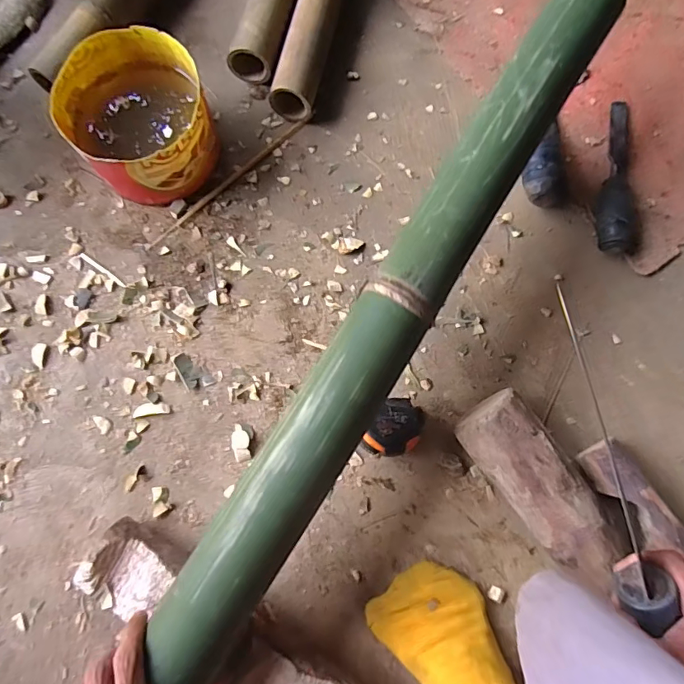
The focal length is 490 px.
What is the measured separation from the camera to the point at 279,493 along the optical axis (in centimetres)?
37.6

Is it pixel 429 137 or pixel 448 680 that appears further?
pixel 429 137

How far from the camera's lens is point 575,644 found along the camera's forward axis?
270 millimetres

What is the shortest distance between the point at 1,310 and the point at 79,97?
0.787ft

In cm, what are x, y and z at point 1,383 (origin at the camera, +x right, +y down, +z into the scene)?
(-35.5, 4.3, 50.8)

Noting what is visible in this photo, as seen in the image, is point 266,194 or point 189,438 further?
point 266,194

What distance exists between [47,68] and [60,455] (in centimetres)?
41.1

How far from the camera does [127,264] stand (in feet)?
1.78

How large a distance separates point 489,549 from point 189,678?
29.5cm

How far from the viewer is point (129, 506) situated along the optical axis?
493 millimetres

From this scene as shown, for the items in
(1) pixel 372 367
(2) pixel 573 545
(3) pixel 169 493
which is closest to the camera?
(1) pixel 372 367

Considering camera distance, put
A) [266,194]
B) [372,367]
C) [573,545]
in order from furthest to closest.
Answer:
[266,194], [573,545], [372,367]

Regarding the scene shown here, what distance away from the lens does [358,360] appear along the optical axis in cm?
38.9

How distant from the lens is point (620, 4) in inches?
17.90

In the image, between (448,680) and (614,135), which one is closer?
(448,680)

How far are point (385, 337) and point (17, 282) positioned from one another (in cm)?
41.1

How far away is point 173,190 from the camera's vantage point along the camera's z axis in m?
0.54

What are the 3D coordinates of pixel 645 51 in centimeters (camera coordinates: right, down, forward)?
(37.4, -35.8, 60.1)

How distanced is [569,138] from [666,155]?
4.39 inches

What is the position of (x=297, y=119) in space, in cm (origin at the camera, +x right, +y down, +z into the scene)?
(-5.1, -26.0, 56.8)

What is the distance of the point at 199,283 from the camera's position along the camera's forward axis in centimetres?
54.3

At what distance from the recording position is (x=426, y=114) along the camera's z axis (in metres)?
0.59

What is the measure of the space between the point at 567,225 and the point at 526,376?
0.608 ft
